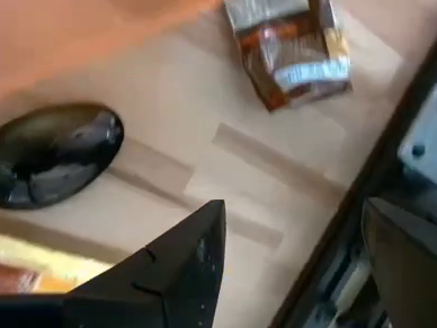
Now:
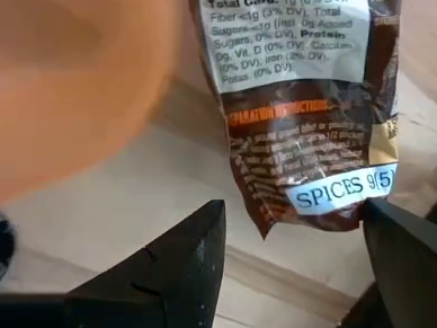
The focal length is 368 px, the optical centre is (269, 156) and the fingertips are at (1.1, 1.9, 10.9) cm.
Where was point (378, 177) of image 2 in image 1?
[337, 67]
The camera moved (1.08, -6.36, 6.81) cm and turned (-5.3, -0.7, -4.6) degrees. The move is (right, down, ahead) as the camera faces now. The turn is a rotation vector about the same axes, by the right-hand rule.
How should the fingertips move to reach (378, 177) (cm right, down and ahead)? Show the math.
Match in image 1: (337, 67)
Lens distortion: small
Corrected for the turn = (337, 67) rotated by (5.3, 0.7, 4.6) degrees = (352, 36)
Parallax in y = 36 - 177 = -141 px
Pixels from centre = 36 - 156 = -120 px
Depth = (focal length · move down - pixels from centre · move ahead) / parallax = (368 · (-6.36) - (-120) · 6.81) / (-141) = (-2340.48 - (-817.2)) / (-141) = -1523.28 / (-141) = 10.8 cm
Right of the camera = (x - centre x) · depth / focal length = (378 - 269) · 10.8 / 368 = 3.2 cm
Down from the camera = (y - centre y) · depth / focal length = (177 - 156) · 10.8 / 368 = 0.6 cm
From the fingertips = (right, down, depth) - fingertips = (3.2, 0.6, 10.8) - (1.1, 1.9, 10.9) = (2.1, -1.3, -0.1) cm
Between the fingers? maybe
